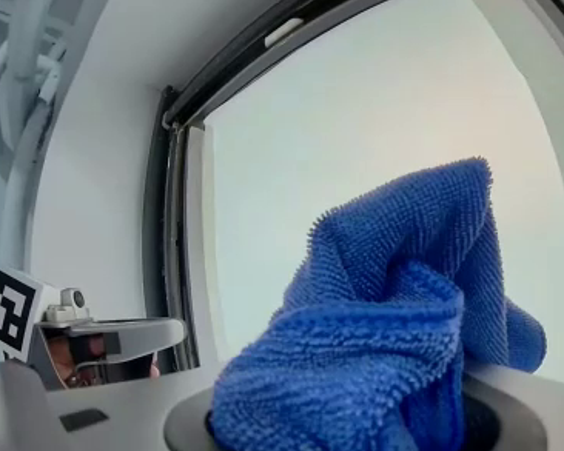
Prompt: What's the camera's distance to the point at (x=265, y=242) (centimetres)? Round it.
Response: 44 cm

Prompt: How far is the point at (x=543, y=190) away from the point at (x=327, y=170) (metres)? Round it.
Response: 0.30 m

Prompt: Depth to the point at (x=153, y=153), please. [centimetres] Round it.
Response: 60 cm

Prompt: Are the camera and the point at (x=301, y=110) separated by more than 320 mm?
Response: yes

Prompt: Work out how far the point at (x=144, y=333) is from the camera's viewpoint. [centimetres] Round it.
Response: 20 cm

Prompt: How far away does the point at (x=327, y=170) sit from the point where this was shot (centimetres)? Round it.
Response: 36 cm

